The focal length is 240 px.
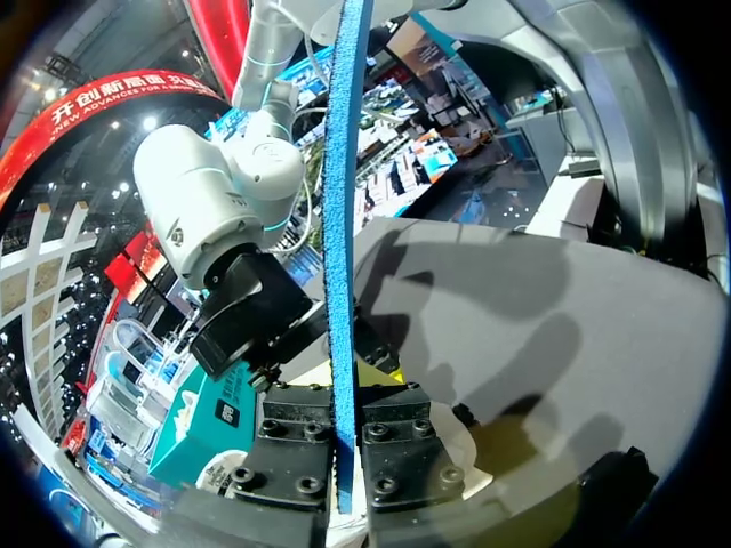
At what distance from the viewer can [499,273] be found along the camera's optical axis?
0.29 metres

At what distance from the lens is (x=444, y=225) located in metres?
0.50

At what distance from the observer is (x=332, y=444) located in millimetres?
66

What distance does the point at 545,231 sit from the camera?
0.52 meters

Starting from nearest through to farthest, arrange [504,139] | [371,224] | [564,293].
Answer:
[564,293] < [371,224] < [504,139]

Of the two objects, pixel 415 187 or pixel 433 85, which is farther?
pixel 433 85

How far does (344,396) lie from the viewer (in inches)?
2.75

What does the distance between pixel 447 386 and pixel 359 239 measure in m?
0.67

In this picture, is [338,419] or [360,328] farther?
[360,328]

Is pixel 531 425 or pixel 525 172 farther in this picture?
pixel 525 172

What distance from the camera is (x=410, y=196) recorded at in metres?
2.41

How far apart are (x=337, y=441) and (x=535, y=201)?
6.399ft

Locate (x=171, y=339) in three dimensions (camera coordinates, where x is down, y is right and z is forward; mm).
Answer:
(1495, -4176, 4124)

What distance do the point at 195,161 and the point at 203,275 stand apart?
4.42 inches

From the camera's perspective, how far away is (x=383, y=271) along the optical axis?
54.8 cm

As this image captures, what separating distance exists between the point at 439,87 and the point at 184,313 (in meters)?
6.85

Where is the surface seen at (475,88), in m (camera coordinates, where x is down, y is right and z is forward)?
(-1.868, 1.196, 1.686)

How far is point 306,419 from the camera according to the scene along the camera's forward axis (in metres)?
0.07

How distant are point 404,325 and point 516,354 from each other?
0.19m

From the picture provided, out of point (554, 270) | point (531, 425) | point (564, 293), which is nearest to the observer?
point (531, 425)

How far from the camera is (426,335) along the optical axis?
0.32 metres

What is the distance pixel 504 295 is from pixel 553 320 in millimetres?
82

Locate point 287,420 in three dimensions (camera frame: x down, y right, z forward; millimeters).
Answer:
(52, -25, 71)
